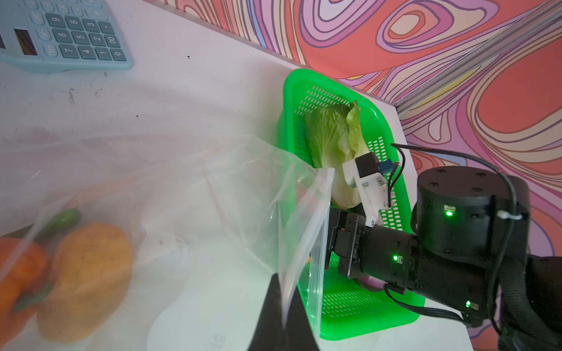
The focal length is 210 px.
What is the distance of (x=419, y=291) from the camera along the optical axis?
20.8 cm

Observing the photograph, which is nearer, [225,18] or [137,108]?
[137,108]

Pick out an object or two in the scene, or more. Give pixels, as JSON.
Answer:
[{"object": "zip-top bag", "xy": [208, 196]}]

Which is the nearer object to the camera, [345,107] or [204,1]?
[345,107]

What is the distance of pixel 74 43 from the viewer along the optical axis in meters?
0.260

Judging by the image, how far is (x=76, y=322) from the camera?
19.4 centimetres

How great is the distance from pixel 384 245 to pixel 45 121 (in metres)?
0.409

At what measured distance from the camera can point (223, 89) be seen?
1.244ft

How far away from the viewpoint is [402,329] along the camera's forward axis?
0.413 metres

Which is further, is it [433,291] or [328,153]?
[328,153]

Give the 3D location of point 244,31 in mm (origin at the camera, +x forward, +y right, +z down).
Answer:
(463, -83, -306)

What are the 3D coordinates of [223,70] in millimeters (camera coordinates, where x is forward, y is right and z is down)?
(393, -111, -189)

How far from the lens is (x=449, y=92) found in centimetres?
64.2

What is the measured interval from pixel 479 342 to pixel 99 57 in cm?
95.8

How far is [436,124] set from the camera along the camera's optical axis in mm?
667

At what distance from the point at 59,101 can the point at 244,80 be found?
0.272m

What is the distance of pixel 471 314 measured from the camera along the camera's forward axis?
0.182 m

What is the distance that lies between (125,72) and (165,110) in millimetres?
74
